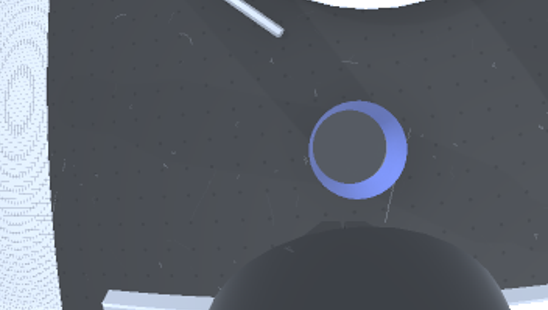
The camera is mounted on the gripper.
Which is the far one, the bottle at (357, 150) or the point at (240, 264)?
point at (240, 264)
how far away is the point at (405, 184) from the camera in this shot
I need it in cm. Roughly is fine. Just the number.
35
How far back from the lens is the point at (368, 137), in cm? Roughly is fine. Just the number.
21
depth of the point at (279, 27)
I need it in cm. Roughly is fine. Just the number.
36
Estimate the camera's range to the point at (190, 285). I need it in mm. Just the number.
381
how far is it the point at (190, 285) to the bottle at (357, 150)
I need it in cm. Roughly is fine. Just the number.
22
